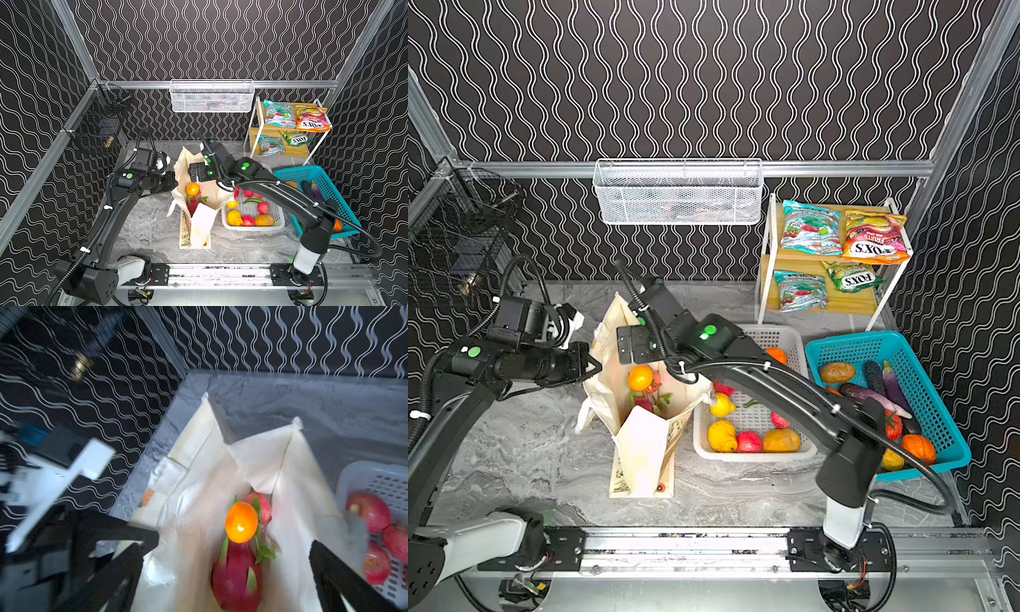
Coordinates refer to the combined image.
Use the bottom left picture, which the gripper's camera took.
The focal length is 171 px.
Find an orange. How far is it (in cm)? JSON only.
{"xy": [241, 521], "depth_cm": 28.1}
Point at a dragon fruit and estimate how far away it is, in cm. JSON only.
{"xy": [236, 576], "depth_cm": 28.4}
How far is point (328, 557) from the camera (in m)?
0.08
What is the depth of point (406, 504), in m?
0.29
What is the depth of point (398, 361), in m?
0.41
